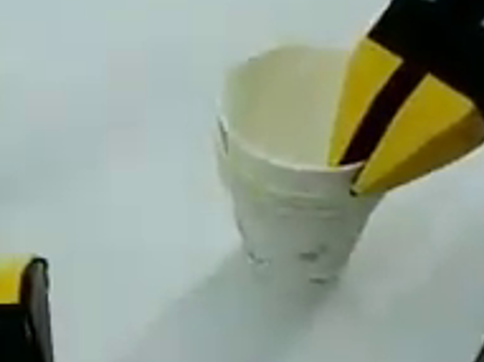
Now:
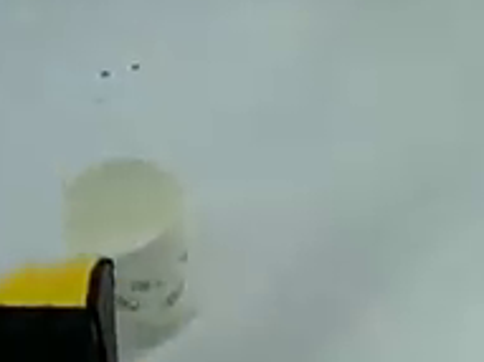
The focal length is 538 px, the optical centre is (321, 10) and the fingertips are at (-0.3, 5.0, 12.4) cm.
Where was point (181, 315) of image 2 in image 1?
out of view
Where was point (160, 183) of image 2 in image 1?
out of view
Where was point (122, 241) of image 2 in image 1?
out of view
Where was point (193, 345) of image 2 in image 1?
out of view
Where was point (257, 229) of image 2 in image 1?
[37, 78]
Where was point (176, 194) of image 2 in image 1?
out of view
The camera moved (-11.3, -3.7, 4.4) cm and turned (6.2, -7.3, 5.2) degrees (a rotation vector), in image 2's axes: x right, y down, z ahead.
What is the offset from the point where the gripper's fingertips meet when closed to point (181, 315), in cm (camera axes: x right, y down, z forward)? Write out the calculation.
Match in image 1: out of view, so can't triangulate
Depth by eye ≈ 26.3 cm
Right of the camera ≈ -8.0 cm
Down from the camera ≈ 17.4 cm
Offset = (right, down, depth) - fingertips = (-8.0, 17.4, 26.3) - (-0.3, 5.0, 12.4) = (-7.7, 12.4, 13.9) cm
Would closing now pinch that exact spot? no
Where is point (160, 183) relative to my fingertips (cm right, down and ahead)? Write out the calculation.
Match in image 1: out of view, so can't triangulate
Depth by eye ≈ 26.0 cm
Right of the camera ≈ -8.3 cm
Down from the camera ≈ 9.0 cm
Offset = (right, down, depth) - fingertips = (-8.3, 9.0, 26.0) - (-0.3, 5.0, 12.4) = (-8.0, 4.0, 13.6) cm
Would closing now pinch that exact spot? no
